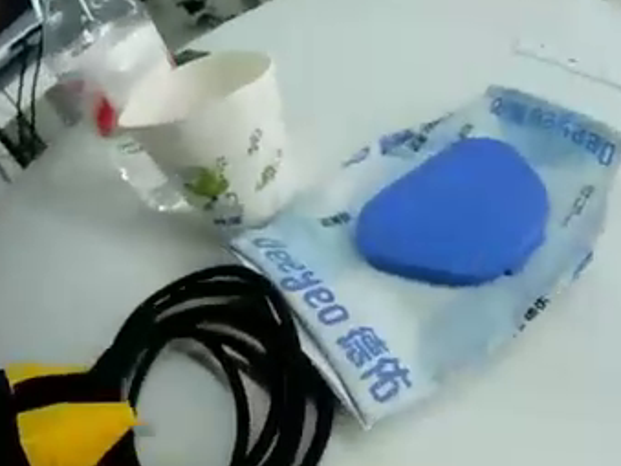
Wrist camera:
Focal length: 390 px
Let me check the distance from the spot at pixel [37, 173] to the wipes pack at [462, 243]. Answer in centimetres. Digits only.

43.2

Let me check the distance from the spot at pixel [28, 465] to the spot at pixel [22, 347]. Answer in centimetres. Digits only.

13.4

Let me check the distance from the spot at pixel [206, 446] to the spot at pixel [374, 8]. Answer in centimetres. Digits only.

55.3

Let me check the distance from the spot at pixel [88, 239] to the spot at pixel [180, 413]. Answer in centimetres. Digits only.

16.0

Depth reading at the wipes pack at [462, 243] (centimetres)? Digits only.

16.2

Can you tell me whether the spot at pixel [22, 347] or the spot at pixel [374, 8] is closer to the camera?

spot at pixel [22, 347]

depth of the spot at pixel [88, 239]
Answer in centimetres. Digits only.

24.0

How much larger is the depth of the spot at pixel [206, 446] than that of the spot at pixel [28, 465] (centimetres)? Digits only.

4.6

